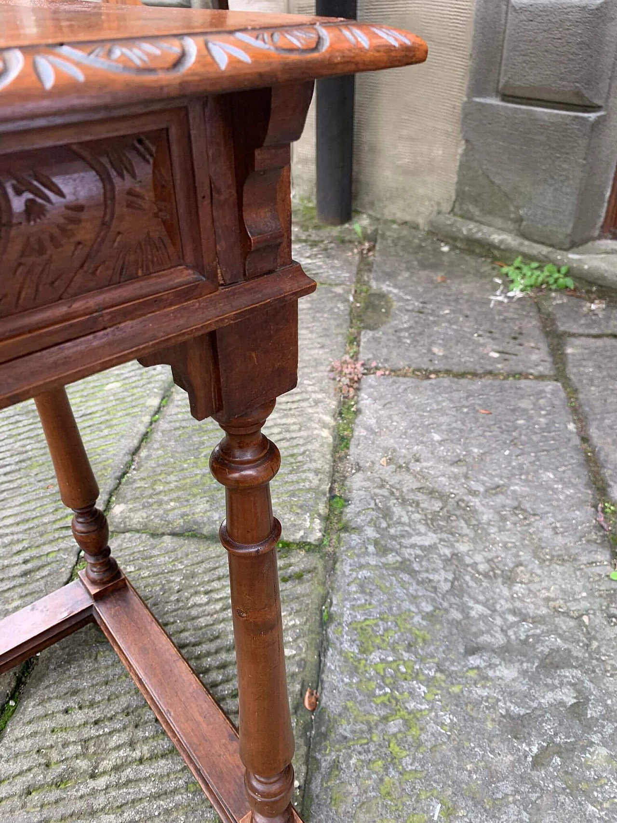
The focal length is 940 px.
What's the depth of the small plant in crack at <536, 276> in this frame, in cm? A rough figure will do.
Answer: About 260 centimetres
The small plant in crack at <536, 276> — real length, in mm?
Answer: About 200 millimetres
